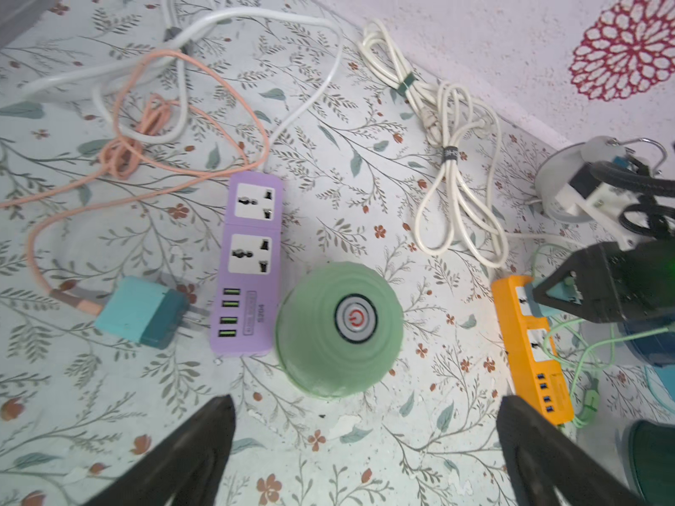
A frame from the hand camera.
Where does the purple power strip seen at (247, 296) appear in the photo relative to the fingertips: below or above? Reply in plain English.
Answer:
In the photo, the purple power strip seen at (247, 296) is above the fingertips.
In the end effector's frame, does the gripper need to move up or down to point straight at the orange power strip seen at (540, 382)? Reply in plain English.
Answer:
In the tool frame, pointing straight at the orange power strip seen at (540, 382) requires the gripper to move down.
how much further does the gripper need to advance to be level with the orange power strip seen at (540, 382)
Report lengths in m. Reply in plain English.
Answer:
Depth-wise, along the approach, the orange power strip seen at (540, 382) lies in front of the fingers by 0.155 m.
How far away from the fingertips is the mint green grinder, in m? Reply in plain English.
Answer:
The mint green grinder sits 0.080 m from the gripper's fingertips.
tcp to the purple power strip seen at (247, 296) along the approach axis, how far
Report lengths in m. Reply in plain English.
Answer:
Along the tool axis, the purple power strip seen at (247, 296) sits beyond the tool tip by 0.131 m.
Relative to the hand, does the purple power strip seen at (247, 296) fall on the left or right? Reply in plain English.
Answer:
The side of the gripper that the purple power strip seen at (247, 296) is on is the left.
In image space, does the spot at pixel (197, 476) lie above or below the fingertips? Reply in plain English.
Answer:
In the shot, the spot at pixel (197, 476) is below the fingertips.
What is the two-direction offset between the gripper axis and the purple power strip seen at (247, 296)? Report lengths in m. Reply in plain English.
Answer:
To line the gripper up with the purple power strip seen at (247, 296) in its own frame, it should move 0.103 m to the left and 0.049 m down.
